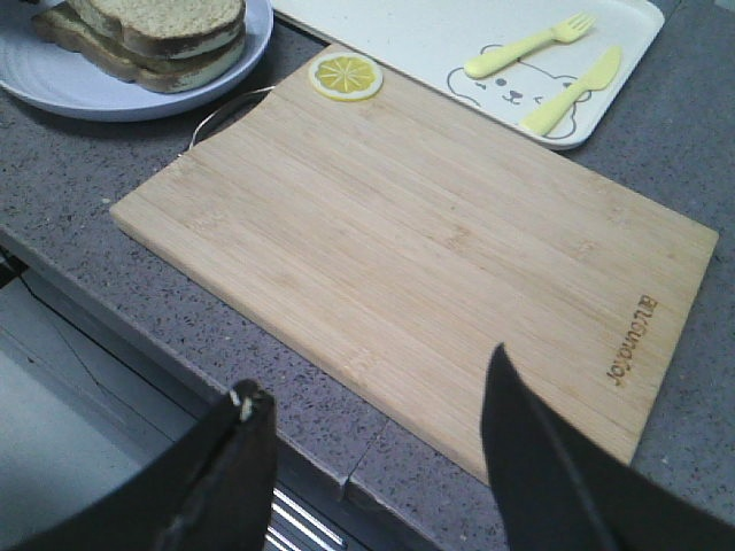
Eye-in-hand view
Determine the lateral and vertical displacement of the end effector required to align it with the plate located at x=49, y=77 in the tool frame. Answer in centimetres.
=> The in-plane displacement from the gripper axis to the plate located at x=49, y=77 amounts to 25 cm to the left and 5 cm up.
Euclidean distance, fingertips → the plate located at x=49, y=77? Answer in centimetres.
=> The fingertips are 44 cm from the plate located at x=49, y=77.
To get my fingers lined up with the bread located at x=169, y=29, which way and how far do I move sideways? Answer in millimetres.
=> It comes to 144 mm to the left.
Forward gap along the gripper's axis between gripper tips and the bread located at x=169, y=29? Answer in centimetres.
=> Estimated 34 cm.
